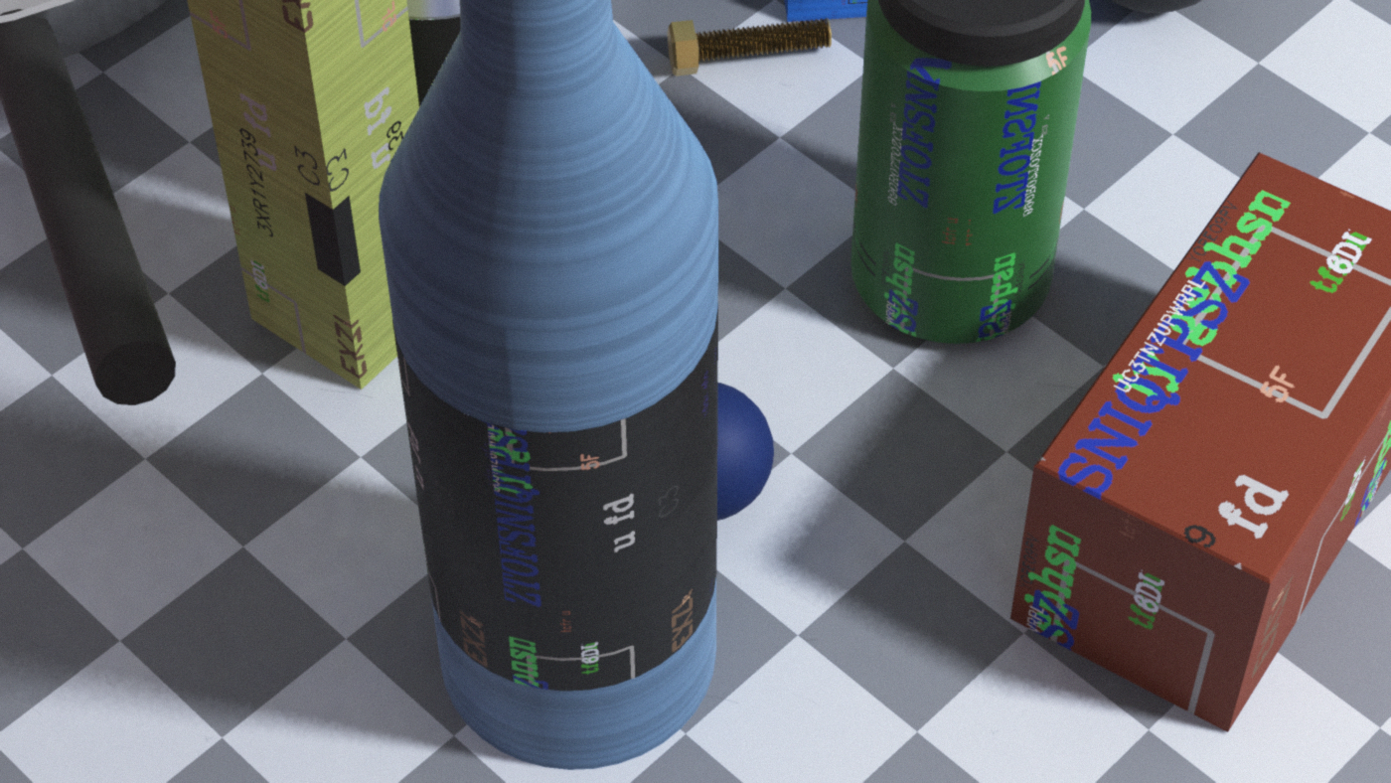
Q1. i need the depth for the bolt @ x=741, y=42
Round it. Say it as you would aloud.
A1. ninety centimetres

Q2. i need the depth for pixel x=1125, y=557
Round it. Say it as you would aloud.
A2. seventy-three centimetres

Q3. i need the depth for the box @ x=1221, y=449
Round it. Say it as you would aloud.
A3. seventy-two centimetres

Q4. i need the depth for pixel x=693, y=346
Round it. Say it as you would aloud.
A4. sixty-three centimetres

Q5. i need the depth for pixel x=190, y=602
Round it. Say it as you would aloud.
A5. seventy-eight centimetres

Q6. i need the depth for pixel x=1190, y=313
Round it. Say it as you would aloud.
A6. seventy-five centimetres

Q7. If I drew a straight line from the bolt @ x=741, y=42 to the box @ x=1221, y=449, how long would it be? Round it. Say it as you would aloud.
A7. twenty-five centimetres

